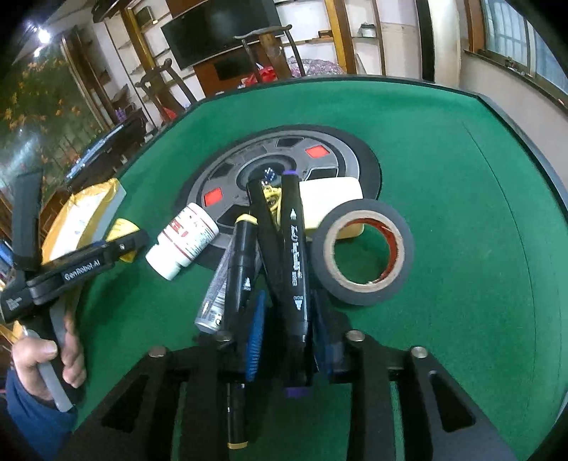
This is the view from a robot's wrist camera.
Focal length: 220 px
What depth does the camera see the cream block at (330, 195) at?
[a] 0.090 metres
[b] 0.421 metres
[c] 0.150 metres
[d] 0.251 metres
c
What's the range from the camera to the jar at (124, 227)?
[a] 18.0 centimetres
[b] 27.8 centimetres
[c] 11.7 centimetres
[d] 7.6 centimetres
a
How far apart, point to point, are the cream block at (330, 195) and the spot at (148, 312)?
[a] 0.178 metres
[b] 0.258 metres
a
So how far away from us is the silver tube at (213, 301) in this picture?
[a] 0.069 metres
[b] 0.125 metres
b
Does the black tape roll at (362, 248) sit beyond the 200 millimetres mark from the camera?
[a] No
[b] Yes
a
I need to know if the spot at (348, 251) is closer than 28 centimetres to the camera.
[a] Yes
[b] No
a
